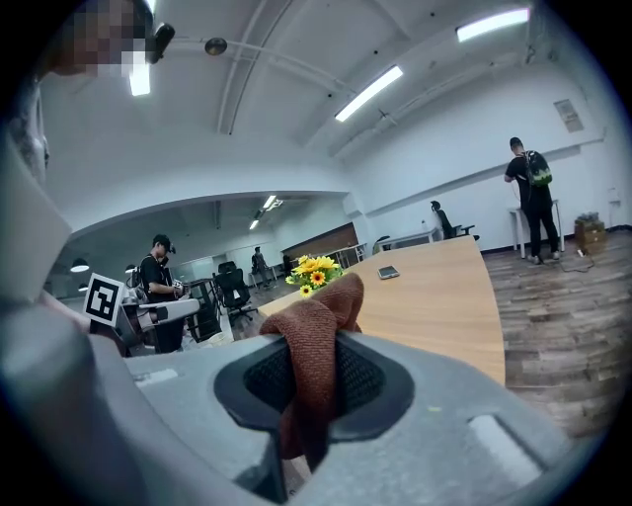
what is distance of pixel <414, 254> to the camera
Report lengths in m. A rough figure will do.
0.8 meters.
Please identify which of pixel <273, 220> and pixel <186, 188> is nearest the camera.
Pixel <186, 188>.
Is pixel <355, 159> further away from the camera than pixel <364, 264>?
Yes.
What is the direct line distance between pixel <303, 249> and pixel <414, 254>? Report lengths in m. A rough figure will do.
5.0 meters.
What's the camera depth reading for pixel <348, 140>? Report lengths in m. A rough figure will do.
2.9 meters.
Where along the depth axis is pixel <303, 249>, counting from the camera? Report lengths in m. A rough figure will do.
5.7 meters.
Kindly provide the distance between pixel <364, 264> and pixel <348, 140>. Report lengths in m. A rough figure will do.
3.3 meters.
